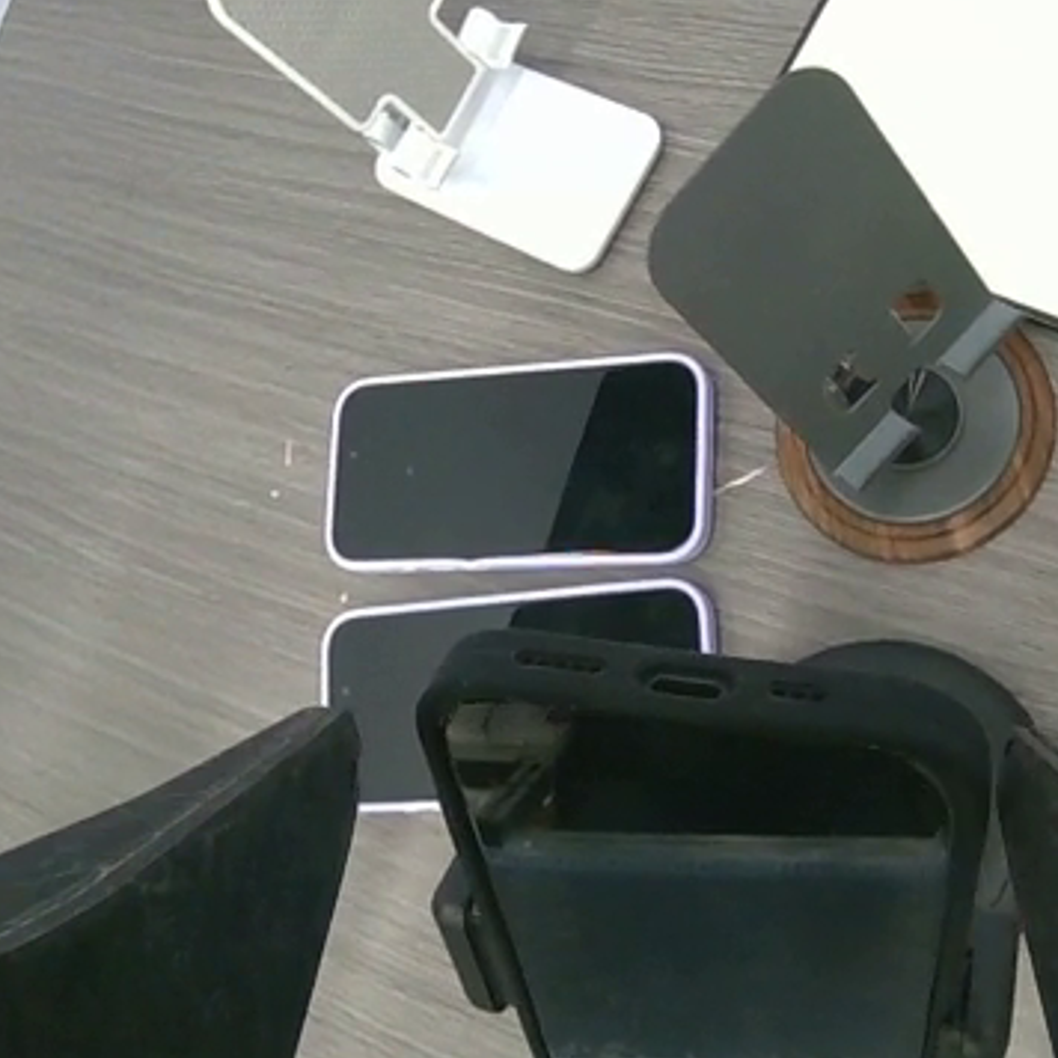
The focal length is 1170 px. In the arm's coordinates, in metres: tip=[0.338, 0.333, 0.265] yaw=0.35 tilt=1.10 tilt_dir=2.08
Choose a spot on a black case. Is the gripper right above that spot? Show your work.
Black case: at (619, 679)
Spot straight below the gripper: (677, 759)
Offset right in the picture ≈ -0.006 m
Offset up in the picture ≈ 0.010 m
Picture right, in the arm's axes = (cos(yaw), sin(yaw)) = (cos(0.35), sin(0.35)) = (0.939, 0.343)
Picture up, in the arm's axes = (-sin(yaw), cos(yaw)) = (-0.343, 0.939)
Move = offset right × picture right + offset up × picture up = -0.006 × (0.939, 0.343) + 0.010 × (-0.343, 0.939) = (-0.009, 0.007) m
Target = tip + move = (0.338, 0.333) + (-0.009, 0.007) = (0.329, 0.340) m
Distance to move = √((-0.009)² + 0.007²) = 0.011 m
Lined up (within 0.02 m)? 0.011 < 0.02, so yes
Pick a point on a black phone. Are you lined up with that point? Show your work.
Black phone: at (720, 854)
Spot straight below the gripper: (677, 759)
Offset right in the picture ≈ 0.001 m
Offset up in the picture ≈ -0.012 m
Picture right, in the arm's axes = (cos(yaw), sin(yaw)) = (cos(0.35), sin(0.35)) = (0.939, 0.343)
Picture up, in the arm's axes = (-sin(yaw), cos(yaw)) = (-0.343, 0.939)
Move = offset right × picture right + offset up × picture up = 0.001 × (0.939, 0.343) + (-0.012) × (-0.343, 0.939) = (0.005, -0.011) m
Target = tip + move = (0.338, 0.333) + (0.005, -0.011) = (0.343, 0.322) m
Distance to move = √(0.005² + (-0.011)²) = 0.012 m
Lined up (within 0.02 m)? 0.012 < 0.02, so yes
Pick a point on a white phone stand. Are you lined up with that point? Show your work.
White phone stand: at (527, 158)
Spot straight below the gripper: (677, 759)
Offset right in the picture ≈ -0.133 m
Offset up in the picture ≈ 0.250 m
Picture right, in the arm's axes = (cos(yaw), sin(yaw)) = (cos(0.35), sin(0.35)) = (0.939, 0.343)
Picture up, in the arm's axes = (-sin(yaw), cos(yaw)) = (-0.343, 0.939)
Move = offset right × picture right + offset up × picture up = -0.133 × (0.939, 0.343) + 0.250 × (-0.343, 0.939) = (-0.211, 0.189) m
Target = tip + move = (0.338, 0.333) + (-0.211, 0.189) = (0.127, 0.522) m
Distance to move = √((-0.211)² + 0.189²) = 0.283 m
Lined up (within 0.02 m)? 0.283 ≥ 0.02, so no
